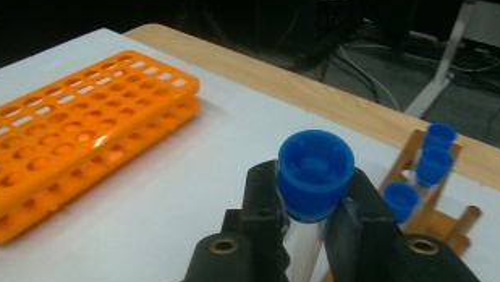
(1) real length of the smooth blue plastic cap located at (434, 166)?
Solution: 2.1 cm
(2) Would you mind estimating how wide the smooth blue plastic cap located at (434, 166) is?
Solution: 1.4 cm
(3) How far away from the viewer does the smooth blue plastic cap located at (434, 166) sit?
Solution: 18.2 cm
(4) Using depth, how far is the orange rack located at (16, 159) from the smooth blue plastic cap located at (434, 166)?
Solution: 31.3 cm
